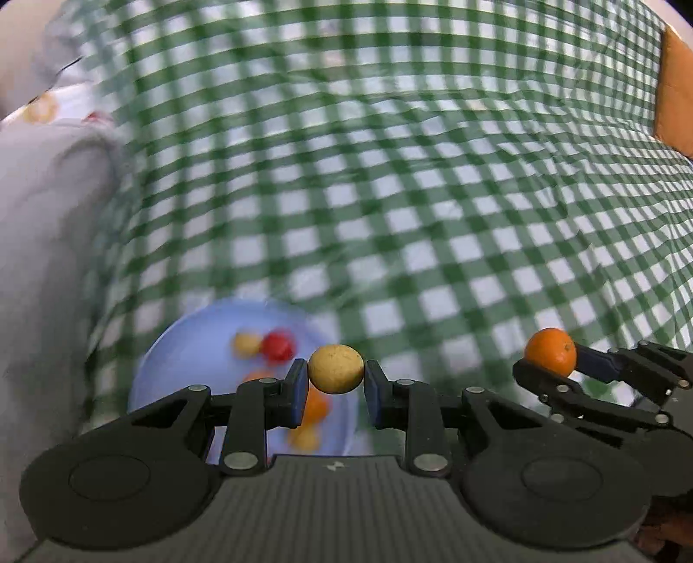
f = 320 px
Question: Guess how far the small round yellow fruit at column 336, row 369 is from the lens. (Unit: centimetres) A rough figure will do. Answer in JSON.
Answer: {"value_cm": 13}

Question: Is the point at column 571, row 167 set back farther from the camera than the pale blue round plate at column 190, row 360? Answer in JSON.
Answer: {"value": true}

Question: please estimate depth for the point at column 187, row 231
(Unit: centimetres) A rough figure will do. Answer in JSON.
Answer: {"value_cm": 36}

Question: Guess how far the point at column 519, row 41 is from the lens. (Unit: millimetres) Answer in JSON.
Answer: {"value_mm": 423}

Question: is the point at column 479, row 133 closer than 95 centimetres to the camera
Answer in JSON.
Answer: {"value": true}

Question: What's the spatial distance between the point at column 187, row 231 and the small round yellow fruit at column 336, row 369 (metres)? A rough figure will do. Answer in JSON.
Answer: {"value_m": 0.31}

